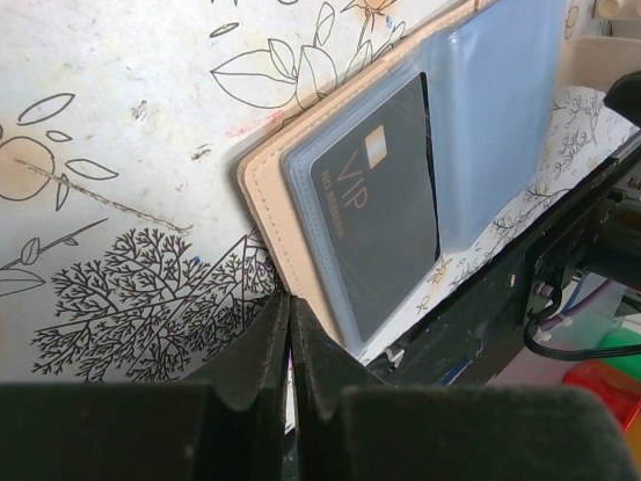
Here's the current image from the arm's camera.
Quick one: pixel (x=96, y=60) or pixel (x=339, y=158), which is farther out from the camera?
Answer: Pixel (x=339, y=158).
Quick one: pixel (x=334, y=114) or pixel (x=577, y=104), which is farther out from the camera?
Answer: Pixel (x=577, y=104).
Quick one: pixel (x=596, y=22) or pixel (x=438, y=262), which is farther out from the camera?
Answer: Pixel (x=596, y=22).
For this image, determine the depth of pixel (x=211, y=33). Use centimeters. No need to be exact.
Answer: 10 cm.
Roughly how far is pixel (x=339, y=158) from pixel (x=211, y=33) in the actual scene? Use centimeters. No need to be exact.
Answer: 5 cm.
